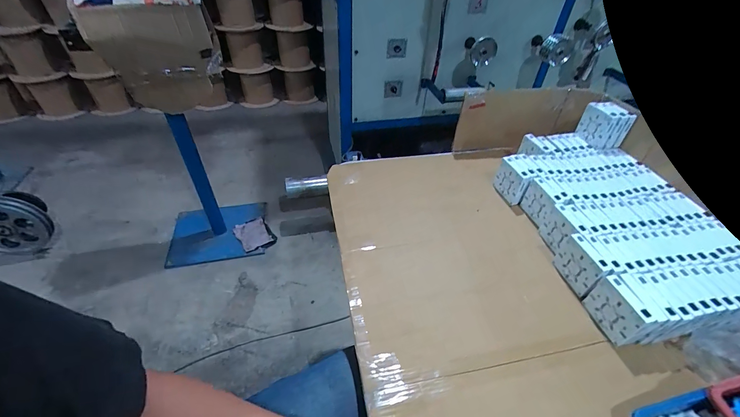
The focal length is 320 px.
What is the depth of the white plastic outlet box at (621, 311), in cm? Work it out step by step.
Edge pixels: (600, 280), (649, 332)
Actual size ≈ 12.0 cm
Apparent size = √((649 - 600)² + (332 - 280)²) = 71 px
Distance from the camera = focal length · actual size / apparent size = 320 · 12.0 / 71 = 54.1 cm
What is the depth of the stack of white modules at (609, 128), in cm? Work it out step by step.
Edge pixels: (616, 103), (592, 147)
Actual size ≈ 12.9 cm
Apparent size = √((616 - 592)² + (147 - 103)²) = 50 px
Distance from the camera = focal length · actual size / apparent size = 320 · 12.9 / 50 = 82.6 cm
